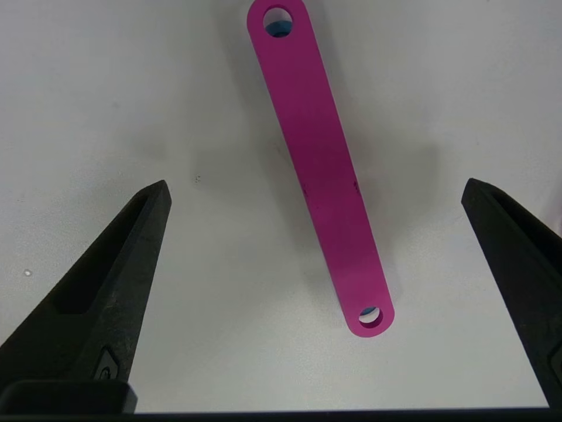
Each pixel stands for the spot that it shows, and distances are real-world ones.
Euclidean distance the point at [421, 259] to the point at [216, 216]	9 cm.
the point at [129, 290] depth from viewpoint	9 cm.
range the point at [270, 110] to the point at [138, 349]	11 cm.
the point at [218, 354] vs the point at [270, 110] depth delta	2 cm.
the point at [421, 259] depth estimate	16 cm.
